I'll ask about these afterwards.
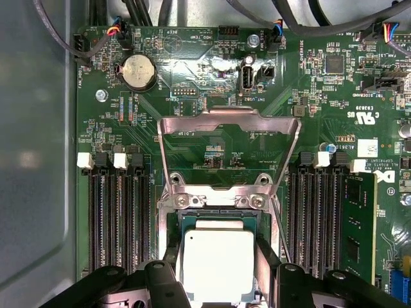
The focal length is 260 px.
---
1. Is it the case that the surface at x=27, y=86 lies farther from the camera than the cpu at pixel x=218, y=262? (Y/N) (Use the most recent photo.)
N.
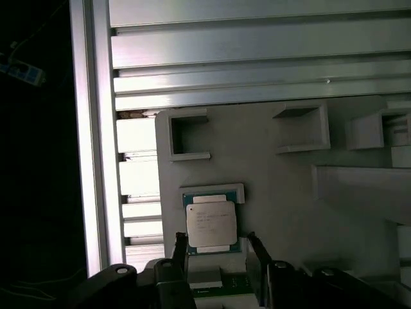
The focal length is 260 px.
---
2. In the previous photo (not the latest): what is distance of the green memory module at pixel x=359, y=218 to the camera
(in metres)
0.142
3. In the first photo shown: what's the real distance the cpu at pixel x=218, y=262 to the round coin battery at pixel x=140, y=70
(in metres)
0.126
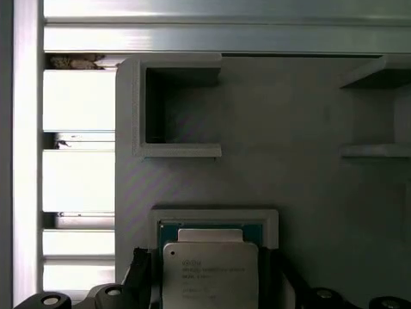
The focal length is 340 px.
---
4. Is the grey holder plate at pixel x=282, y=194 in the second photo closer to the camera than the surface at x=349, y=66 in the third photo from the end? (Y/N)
N.
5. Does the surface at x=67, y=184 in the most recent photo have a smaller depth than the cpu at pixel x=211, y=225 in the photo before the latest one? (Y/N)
Y.
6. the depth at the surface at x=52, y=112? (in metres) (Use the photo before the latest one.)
1.059
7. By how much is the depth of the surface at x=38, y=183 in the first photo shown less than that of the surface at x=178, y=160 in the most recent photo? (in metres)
0.032
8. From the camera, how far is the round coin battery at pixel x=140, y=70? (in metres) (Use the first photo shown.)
0.156
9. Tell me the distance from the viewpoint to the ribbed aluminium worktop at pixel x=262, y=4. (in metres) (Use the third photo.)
0.170
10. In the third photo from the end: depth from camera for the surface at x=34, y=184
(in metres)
0.127
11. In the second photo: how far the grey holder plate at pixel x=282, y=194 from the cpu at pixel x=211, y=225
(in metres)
0.072
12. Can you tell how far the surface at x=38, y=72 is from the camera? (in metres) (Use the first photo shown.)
0.129
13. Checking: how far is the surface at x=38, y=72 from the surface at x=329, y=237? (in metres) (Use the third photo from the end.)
0.192
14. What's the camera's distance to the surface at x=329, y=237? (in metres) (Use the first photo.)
0.160
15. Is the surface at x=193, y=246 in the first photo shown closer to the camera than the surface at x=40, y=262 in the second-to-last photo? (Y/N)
Y.
